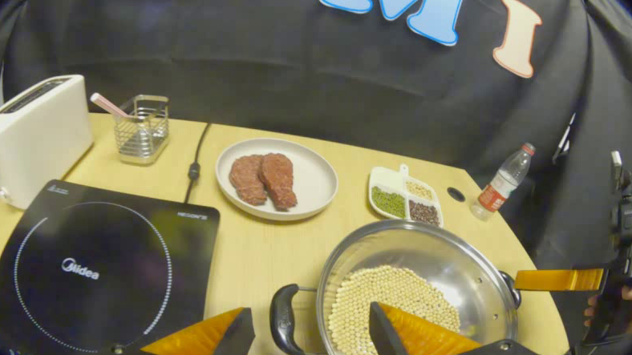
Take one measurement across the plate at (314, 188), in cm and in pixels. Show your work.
Physical size ≈ 21.5 cm
Opposite edges: (216, 169), (337, 189)
Size in pixels = √((337 - 216)² + (189 - 169)²) = 123 px
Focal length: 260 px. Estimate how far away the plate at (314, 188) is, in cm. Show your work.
Depth = focal length · physical size / size in pixels = 260 · 21.5 / 123 = 45.4 cm
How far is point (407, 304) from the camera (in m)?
0.29
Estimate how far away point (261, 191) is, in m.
0.40
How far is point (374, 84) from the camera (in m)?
0.58
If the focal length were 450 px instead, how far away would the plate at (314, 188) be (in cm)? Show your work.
Depth = focal length · physical size / size in pixels = 450 · 21.5 / 123 = 78.7 cm
